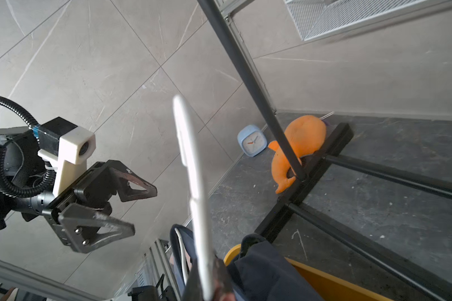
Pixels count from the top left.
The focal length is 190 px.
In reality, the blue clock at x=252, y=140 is 9.0 cm wide.
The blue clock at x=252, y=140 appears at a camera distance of 69.0 cm.
